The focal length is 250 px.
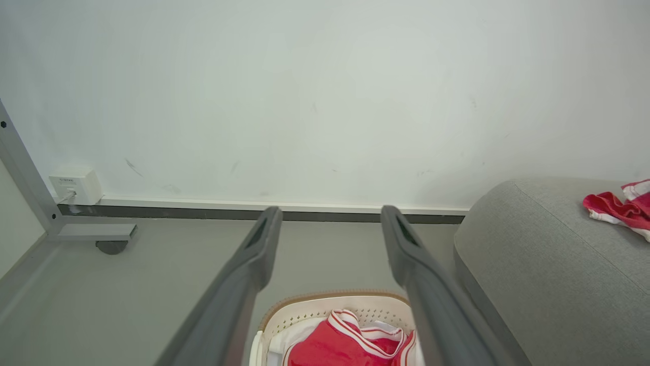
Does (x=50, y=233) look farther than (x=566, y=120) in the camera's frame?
No

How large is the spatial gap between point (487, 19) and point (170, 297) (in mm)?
977

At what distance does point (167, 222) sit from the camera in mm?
745

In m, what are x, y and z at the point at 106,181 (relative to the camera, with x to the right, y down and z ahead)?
(-0.607, -0.033, 0.672)

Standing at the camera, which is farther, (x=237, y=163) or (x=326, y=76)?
(x=237, y=163)

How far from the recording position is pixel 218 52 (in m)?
0.534

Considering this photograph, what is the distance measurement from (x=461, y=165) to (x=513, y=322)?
46.7 cm

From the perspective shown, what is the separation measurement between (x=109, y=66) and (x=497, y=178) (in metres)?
1.121

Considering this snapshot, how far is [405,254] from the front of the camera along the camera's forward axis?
0.080 meters

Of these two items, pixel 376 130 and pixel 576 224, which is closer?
pixel 576 224

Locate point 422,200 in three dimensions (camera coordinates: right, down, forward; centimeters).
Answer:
(33.4, 2.2, 85.1)

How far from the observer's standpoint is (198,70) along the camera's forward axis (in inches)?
21.59

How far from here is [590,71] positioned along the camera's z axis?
0.649 meters

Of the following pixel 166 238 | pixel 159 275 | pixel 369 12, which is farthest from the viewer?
pixel 166 238

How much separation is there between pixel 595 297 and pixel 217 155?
2.670 feet

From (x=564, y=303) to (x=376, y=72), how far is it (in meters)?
0.586

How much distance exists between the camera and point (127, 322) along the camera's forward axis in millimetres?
501

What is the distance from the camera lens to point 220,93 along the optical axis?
58.2 centimetres

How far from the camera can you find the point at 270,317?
403mm

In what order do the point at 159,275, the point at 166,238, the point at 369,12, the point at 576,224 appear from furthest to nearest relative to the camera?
the point at 166,238, the point at 159,275, the point at 369,12, the point at 576,224

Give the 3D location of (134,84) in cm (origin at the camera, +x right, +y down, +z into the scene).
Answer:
(-43.2, -24.7, 54.7)

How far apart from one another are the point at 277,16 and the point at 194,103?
27.2 centimetres

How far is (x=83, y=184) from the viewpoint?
62.2 centimetres
